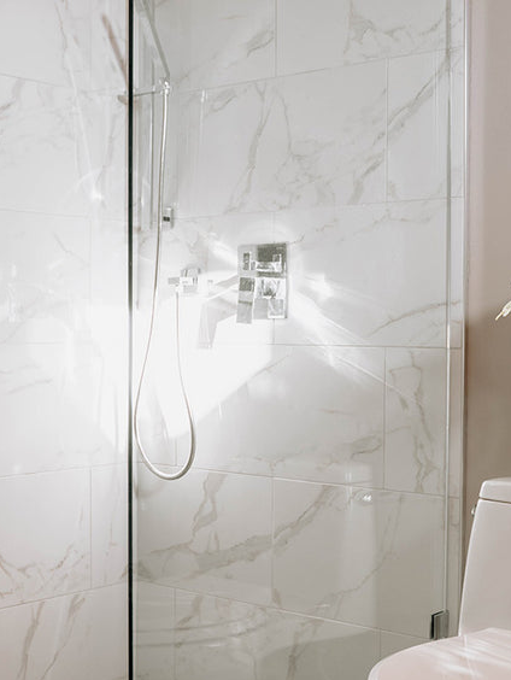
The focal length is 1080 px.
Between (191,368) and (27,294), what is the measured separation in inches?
42.3

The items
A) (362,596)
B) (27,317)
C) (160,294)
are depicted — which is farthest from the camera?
(27,317)

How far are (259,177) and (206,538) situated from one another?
72 centimetres

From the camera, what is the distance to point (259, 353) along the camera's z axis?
7.10ft

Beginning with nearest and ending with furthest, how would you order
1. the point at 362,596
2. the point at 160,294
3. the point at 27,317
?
the point at 160,294 < the point at 362,596 < the point at 27,317

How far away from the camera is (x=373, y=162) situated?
2374mm

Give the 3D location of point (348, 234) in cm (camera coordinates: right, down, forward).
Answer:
(20, -23, 233)

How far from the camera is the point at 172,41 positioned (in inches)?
78.7

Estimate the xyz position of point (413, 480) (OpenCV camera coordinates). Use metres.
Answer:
(0.36, 0.32, 2.47)

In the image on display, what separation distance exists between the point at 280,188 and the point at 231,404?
1.49 ft

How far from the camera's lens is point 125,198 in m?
3.28

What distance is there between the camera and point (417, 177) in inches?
97.7

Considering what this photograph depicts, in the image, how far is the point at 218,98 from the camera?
2073mm

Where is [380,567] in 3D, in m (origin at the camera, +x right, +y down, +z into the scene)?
(0.28, 0.50, 2.39)

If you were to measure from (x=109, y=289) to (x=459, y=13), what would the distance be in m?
1.28

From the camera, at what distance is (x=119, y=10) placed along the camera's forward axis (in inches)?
128

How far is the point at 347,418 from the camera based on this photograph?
2334mm

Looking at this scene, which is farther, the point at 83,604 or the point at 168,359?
the point at 83,604

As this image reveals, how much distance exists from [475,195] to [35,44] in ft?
4.28

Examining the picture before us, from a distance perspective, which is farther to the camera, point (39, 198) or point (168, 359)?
point (39, 198)

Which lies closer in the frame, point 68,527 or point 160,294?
point 160,294

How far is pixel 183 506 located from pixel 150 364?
0.28 metres

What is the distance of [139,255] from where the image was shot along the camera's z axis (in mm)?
1962
